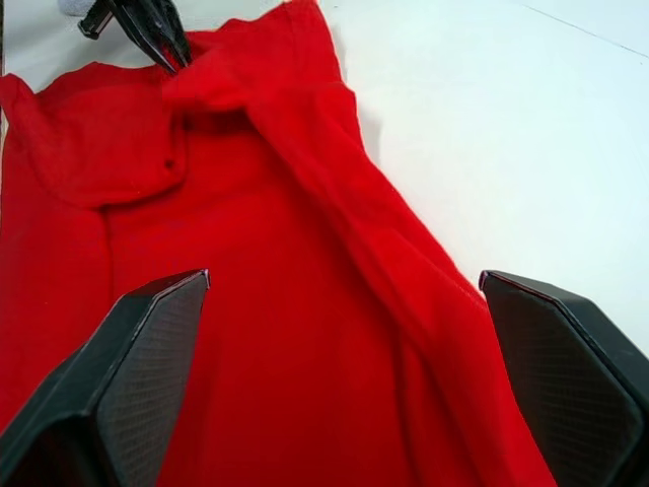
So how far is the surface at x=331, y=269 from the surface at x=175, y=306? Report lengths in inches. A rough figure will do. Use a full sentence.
Measured point to point, the surface at x=331, y=269 and the surface at x=175, y=306 are 4 inches apart.
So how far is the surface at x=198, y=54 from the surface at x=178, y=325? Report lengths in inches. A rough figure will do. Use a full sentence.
Measured point to point, the surface at x=198, y=54 and the surface at x=178, y=325 are 10 inches apart.
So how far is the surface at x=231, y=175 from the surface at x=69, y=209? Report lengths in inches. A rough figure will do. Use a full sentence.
Measured point to point, the surface at x=231, y=175 and the surface at x=69, y=209 are 3 inches apart.
